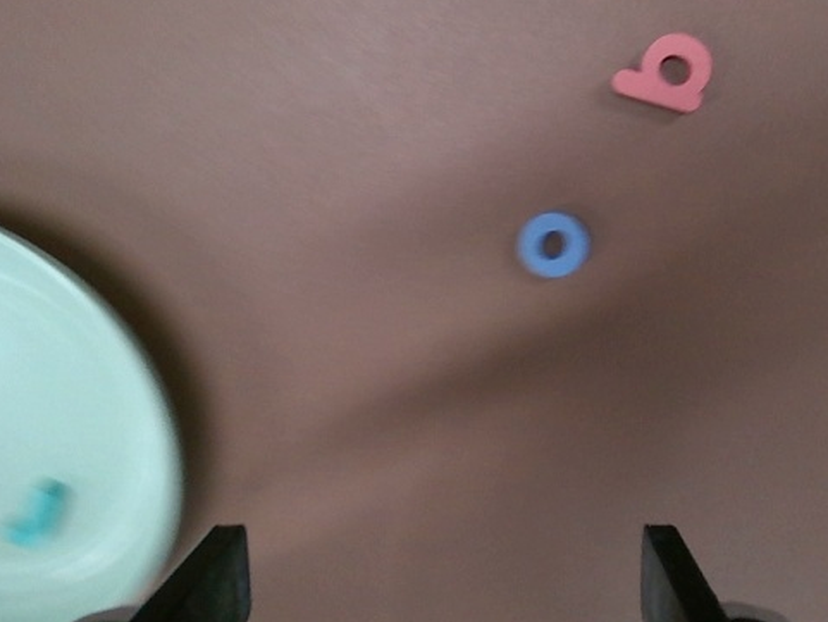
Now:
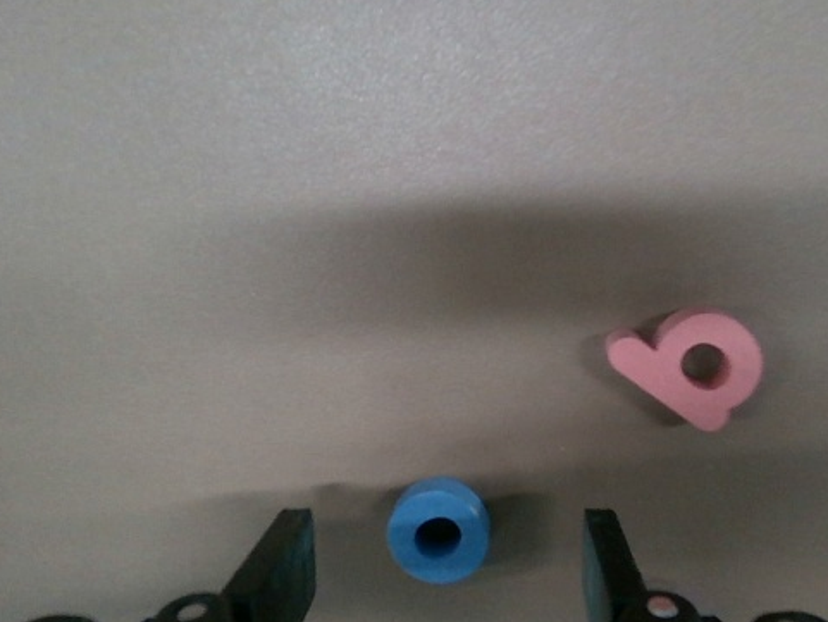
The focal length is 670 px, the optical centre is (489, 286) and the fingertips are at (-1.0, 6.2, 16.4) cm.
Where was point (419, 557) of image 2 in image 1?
[543, 262]
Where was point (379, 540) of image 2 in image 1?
[517, 267]
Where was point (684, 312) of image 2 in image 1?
[651, 42]
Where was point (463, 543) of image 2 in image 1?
[572, 245]
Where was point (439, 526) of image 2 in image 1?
[552, 237]
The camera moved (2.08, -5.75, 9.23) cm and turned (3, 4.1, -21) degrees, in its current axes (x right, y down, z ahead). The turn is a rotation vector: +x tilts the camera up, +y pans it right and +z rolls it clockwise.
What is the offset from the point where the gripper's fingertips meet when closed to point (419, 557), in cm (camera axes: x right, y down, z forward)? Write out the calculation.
Same point in image 1: (543, 262)
Lens distortion: small
Without the rotation = (543, 262) rotated by (-3, -4.1, 21) degrees = (495, 309)
Disparity in y = 309 - 557 = -248 px
Pixels from centre = 309 - 286 = 23 px
Depth = (focal length * move down - pixels from centre * move ahead) / disparity = (670 * (-5.75) - 23 * 9.23) / (-248) = (-3852.5 - 212.29) / (-248) = -4064.79 / (-248) = 16.4 cm
Right of the camera = (x - centre x) * depth / focal length = (419 - 489) * 16.4 / 670 = -1.7 cm
Down from the camera = (y - centre y) * depth / focal length = (557 - 286) * 16.4 / 670 = 6.6 cm
From the fingertips = (right, down, depth) - fingertips = (-1.7, 6.6, 16.4) - (-1.0, 6.2, 16.4) = (-0.7, 0.4, 0.0) cm
If I closed now, would that point be between the fingertips? yes
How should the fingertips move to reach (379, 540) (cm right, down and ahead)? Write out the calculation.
Same point in image 1: (517, 267)
Lens distortion: small
Without the rotation = (517, 267) rotated by (-3, -4.1, 21) degrees = (469, 304)
Disparity in y = 304 - 540 = -236 px
Pixels from centre = 304 - 286 = 18 px
Depth = (focal length * move down - pixels from centre * move ahead) / disparity = (670 * (-5.75) - 18 * 9.23) / (-236) = (-3852.5 - 166.14) / (-236) = -4018.64 / (-236) = 17.0 cm
Right of the camera = (x - centre x) * depth / focal length = (379 - 489) * 17.0 / 670 = -2.8 cm
Down from the camera = (y - centre y) * depth / focal length = (540 - 286) * 17.0 / 670 = 6.4 cm
From the fingertips = (right, down, depth) - fingertips = (-2.8, 6.4, 17.0) - (-1.0, 6.2, 16.4) = (-1.8, 0.2, 0.6) cm
If I closed now, would that point be between the fingertips? maybe
